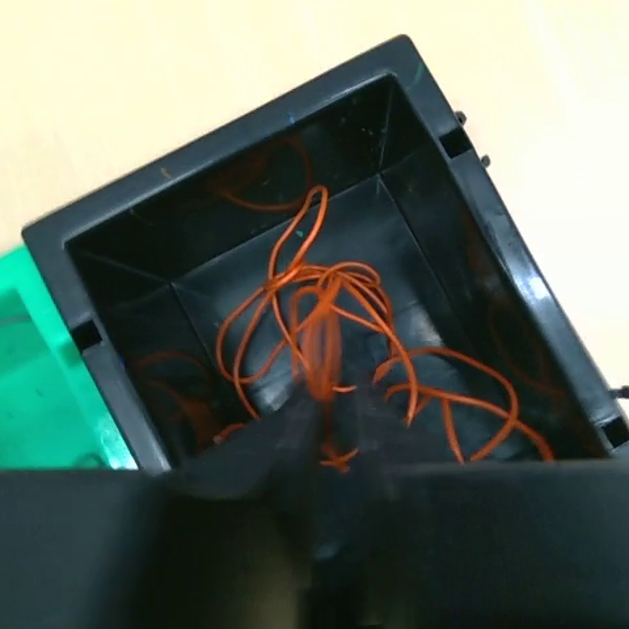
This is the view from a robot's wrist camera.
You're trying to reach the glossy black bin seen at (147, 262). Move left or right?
left
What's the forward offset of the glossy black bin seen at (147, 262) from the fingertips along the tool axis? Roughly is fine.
43 millimetres
